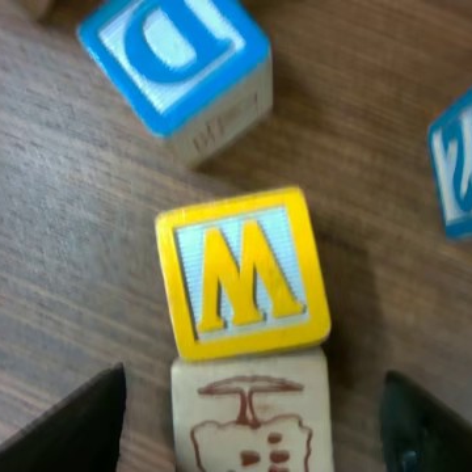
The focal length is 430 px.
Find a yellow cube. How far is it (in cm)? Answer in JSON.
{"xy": [240, 268], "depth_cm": 8.0}
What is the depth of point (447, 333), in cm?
10.8
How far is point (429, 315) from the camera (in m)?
0.108
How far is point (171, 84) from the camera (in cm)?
8.4
